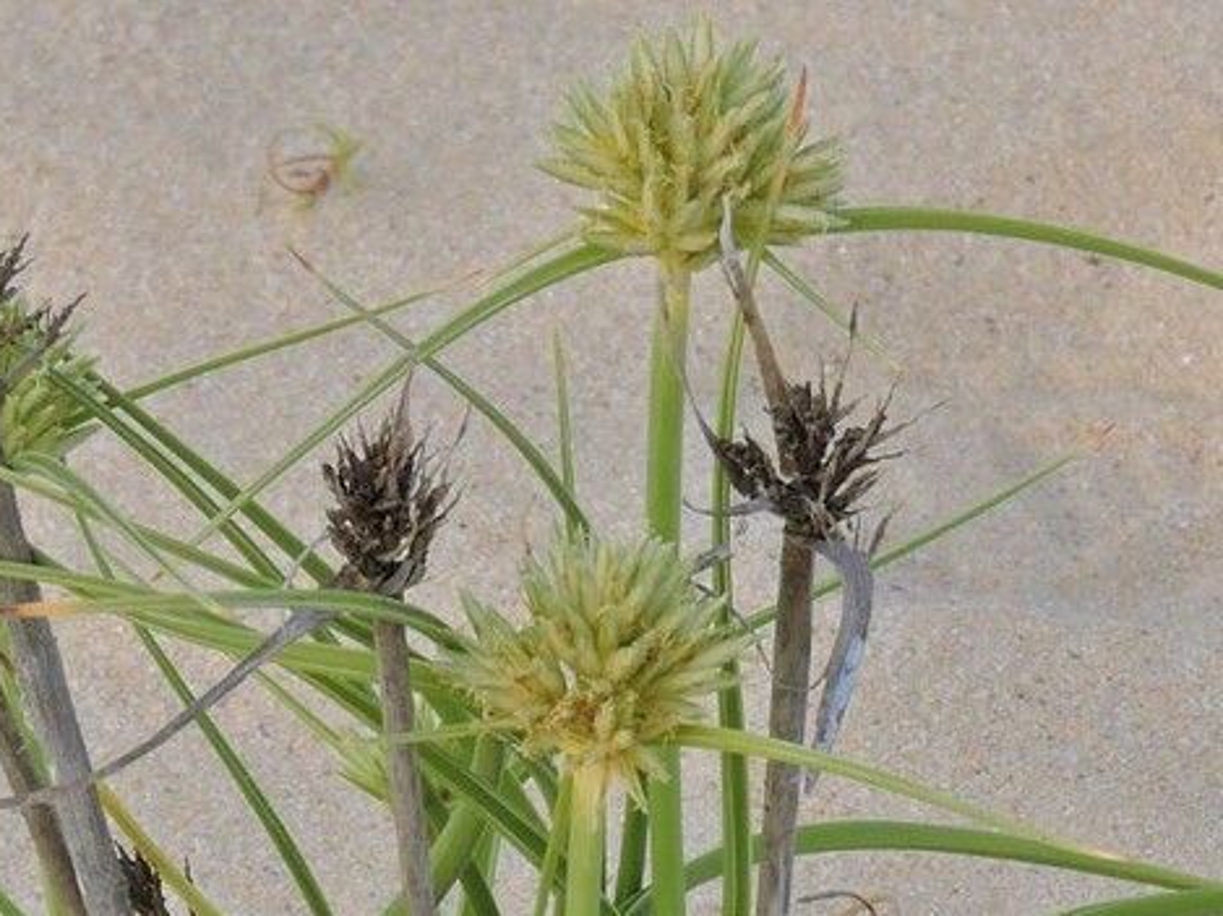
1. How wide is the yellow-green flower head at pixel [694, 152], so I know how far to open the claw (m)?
0.039 m
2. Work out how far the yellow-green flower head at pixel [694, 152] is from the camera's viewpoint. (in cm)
56.6 cm
